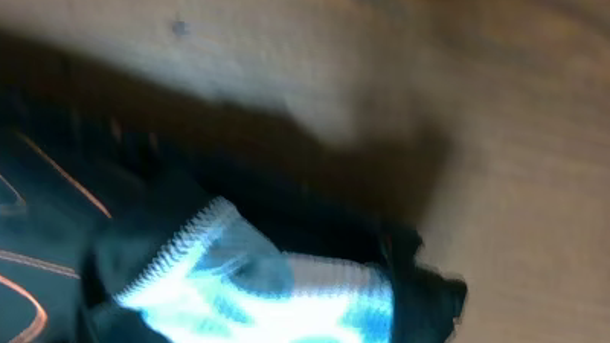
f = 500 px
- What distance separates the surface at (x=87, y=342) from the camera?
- The surface at (x=87, y=342) is at a depth of 156 mm.
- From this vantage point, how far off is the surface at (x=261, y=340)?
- The camera depth at the surface at (x=261, y=340) is 144 mm.
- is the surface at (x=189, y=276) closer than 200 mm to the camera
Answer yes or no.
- yes
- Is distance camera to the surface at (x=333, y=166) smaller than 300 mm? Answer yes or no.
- yes
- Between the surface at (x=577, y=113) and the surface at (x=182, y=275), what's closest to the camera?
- Comparing how far the surface at (x=577, y=113) and the surface at (x=182, y=275) are from the camera, the nearer is the surface at (x=182, y=275).
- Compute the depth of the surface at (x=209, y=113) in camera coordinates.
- As far as I can tell, the surface at (x=209, y=113) is 162 mm from the camera.
